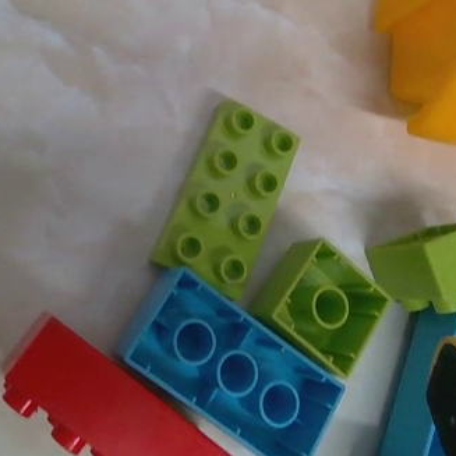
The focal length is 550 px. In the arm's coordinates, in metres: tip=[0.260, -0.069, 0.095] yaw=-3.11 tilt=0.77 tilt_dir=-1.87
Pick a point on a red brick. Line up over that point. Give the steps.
Red brick: pixel (115, 428)
Spot straight below the gripper: (96, 342)
Offset right in the image ≈ 0.005 m
Offset up in the image ≈ -0.021 m
Image right, in the arm's axes = (cos(yaw), sin(yaw)) = (cos(-3.11), sin(-3.11)) = (-1.000, -0.032)
Image up, in the arm's axes = (-sin(yaw), cos(yaw)) = (0.032, -1.000)
Move = offset right * image right + offset up * image up = 0.005 * (-1.000, -0.032) + (-0.021) * (0.032, -1.000) = (-0.006, 0.021) m
New position = tip + move = (0.260, -0.069) + (-0.006, 0.021) = (0.254, -0.048) m
Distance to move = sqrt((-0.006)^2 + 0.021^2) = 0.022 m
Already lined up (within 0.02 m)? 0.022 >= 0.02, so no
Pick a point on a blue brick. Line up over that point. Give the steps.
Blue brick: pixel (233, 373)
Spot straight below the gripper: (96, 342)
Offset right in the image ≈ 0.045 m
Offset up in the image ≈ -0.009 m
Image right, in the arm's axes = (cos(yaw), sin(yaw)) = (cos(-3.11), sin(-3.11)) = (-1.000, -0.032)
Image up, in the arm's axes = (-sin(yaw), cos(yaw)) = (0.032, -1.000)
Move = offset right * image right + offset up * image up = 0.045 * (-1.000, -0.032) + (-0.009) * (0.032, -1.000) = (-0.045, 0.008) m
New position = tip + move = (0.260, -0.069) + (-0.045, 0.008) = (0.215, -0.061) m
Distance to move = sqrt((-0.045)^2 + 0.008^2) = 0.046 m
Already lined up (within 0.02 m)? 0.046 >= 0.02, so no
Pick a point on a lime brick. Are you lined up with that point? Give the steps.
Lime brick: pixel (226, 198)
Spot straight below the gripper: (96, 342)
Offset right in the image ≈ 0.046 m
Offset up in the image ≈ 0.046 m
Image right, in the arm's axes = (cos(yaw), sin(yaw)) = (cos(-3.11), sin(-3.11)) = (-1.000, -0.032)
Image up, in the arm's axes = (-sin(yaw), cos(yaw)) = (0.032, -1.000)
Move = offset right * image right + offset up * image up = 0.046 * (-1.000, -0.032) + 0.046 * (0.032, -1.000) = (-0.045, -0.047) m
New position = tip + move = (0.260, -0.069) + (-0.045, -0.047) = (0.215, -0.116) m
Distance to move = sqrt((-0.045)^2 + (-0.047)^2) = 0.065 m
Lined up (within 0.02 m)? 0.065 >= 0.02, so no
